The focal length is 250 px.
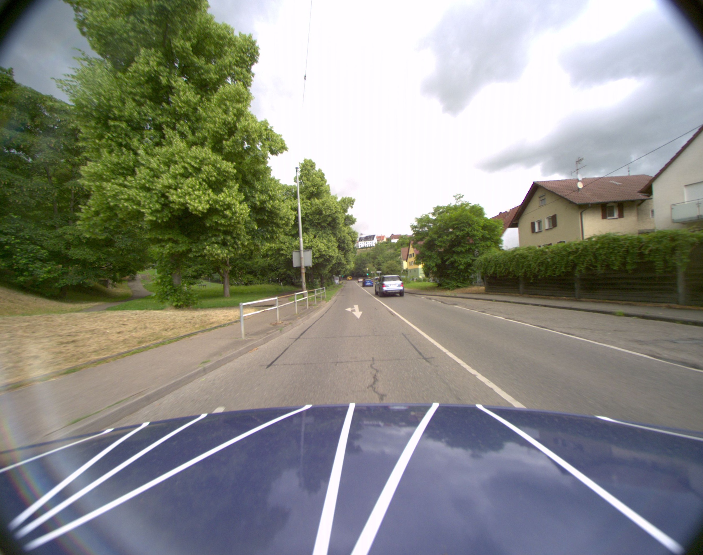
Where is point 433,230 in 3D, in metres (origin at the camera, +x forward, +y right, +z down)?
(19.54, 6.39, -3.96)

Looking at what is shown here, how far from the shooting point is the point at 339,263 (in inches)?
1391

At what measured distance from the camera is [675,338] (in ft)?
18.3

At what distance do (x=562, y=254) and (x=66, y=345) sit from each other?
16.7 metres

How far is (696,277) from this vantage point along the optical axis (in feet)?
23.4

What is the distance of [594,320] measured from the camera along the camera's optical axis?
767cm

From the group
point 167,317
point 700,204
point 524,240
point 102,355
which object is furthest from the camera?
point 524,240

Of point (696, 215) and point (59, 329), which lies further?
point (696, 215)

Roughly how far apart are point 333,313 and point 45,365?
8884 millimetres

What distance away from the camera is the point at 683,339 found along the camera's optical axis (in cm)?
538

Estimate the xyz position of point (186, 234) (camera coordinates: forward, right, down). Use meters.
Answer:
(11.67, -7.88, -2.17)

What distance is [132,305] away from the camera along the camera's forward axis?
20816 millimetres

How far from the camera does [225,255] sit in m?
9.08

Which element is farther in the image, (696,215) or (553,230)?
(553,230)

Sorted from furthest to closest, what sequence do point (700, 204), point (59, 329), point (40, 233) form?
point (40, 233)
point (700, 204)
point (59, 329)

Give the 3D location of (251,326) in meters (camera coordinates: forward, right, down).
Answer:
(8.63, -3.54, 1.63)

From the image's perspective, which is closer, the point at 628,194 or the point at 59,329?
the point at 59,329

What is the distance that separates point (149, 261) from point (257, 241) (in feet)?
75.5

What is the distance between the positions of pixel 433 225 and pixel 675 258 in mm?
14349

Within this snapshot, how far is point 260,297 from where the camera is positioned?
2564cm

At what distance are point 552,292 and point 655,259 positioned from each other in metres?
4.15

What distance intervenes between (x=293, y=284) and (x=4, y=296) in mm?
40425

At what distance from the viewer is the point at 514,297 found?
43.9ft
